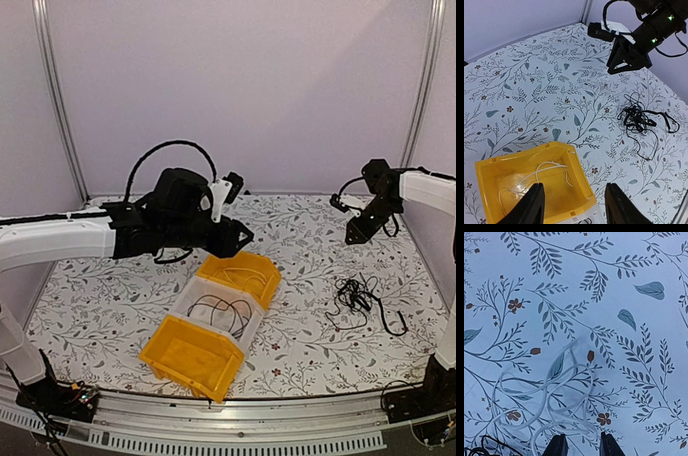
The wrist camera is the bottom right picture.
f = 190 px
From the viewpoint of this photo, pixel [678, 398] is 6.7 inches away.
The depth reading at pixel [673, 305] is 6.5 inches.
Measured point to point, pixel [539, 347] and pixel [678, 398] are 5.9 inches apart.
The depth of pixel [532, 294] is 6.5 inches.
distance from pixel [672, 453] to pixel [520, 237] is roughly 11.4 inches
